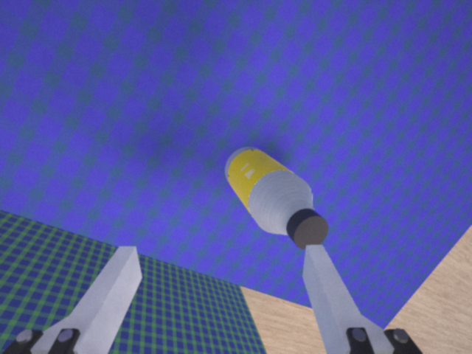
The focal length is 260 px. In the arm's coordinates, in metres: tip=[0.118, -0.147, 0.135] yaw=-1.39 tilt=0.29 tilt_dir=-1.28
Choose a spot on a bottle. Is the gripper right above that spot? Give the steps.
Bottle: pixel (275, 197)
Spot straight below the gripper: (187, 165)
Gap right in the image ≈ 0.062 m
Gap up in the image ≈ 0.004 m
Image right, in the arm's axes = (cos(yaw), sin(yaw)) = (cos(-1.39), sin(-1.39)) = (0.180, -0.984)
Image up, in the arm's axes = (-sin(yaw), cos(yaw)) = (0.984, 0.180)
Move = gap right × image right + gap up × image up = 0.062 × (0.180, -0.984) + 0.004 × (0.984, 0.180) = (0.015, -0.060) m
New position = tip + move = (0.118, -0.147) + (0.015, -0.060) = (0.133, -0.207) m
Distance to move = √(0.015² + (-0.060)²) = 0.062 m
Lined up (within 0.02 m)? 0.062 ≥ 0.02, so no
